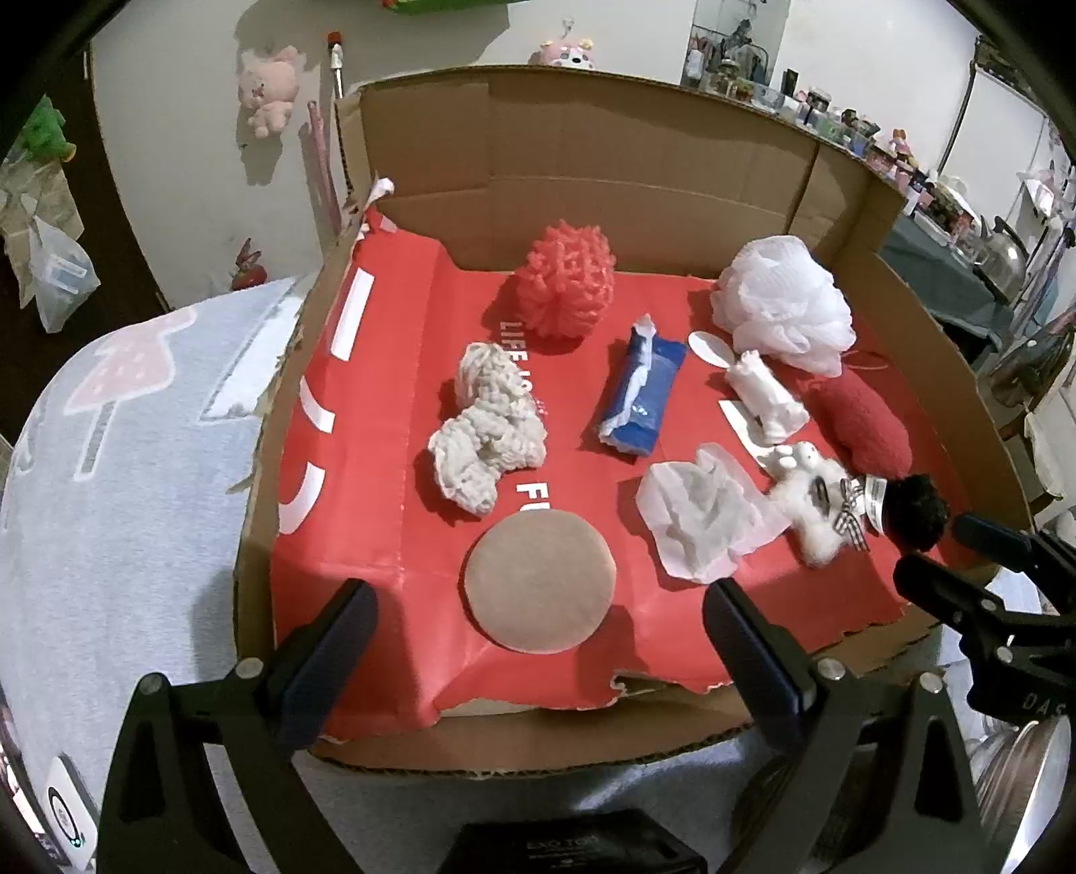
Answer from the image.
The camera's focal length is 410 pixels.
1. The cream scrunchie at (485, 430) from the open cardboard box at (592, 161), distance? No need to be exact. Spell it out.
Seventeen centimetres
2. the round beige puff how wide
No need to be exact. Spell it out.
Five centimetres
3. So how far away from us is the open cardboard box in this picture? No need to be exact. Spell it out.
Nineteen centimetres
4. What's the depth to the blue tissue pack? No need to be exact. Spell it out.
Eighteen centimetres
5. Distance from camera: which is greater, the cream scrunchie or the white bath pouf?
The white bath pouf
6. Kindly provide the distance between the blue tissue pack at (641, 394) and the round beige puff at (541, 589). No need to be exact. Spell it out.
Nine centimetres
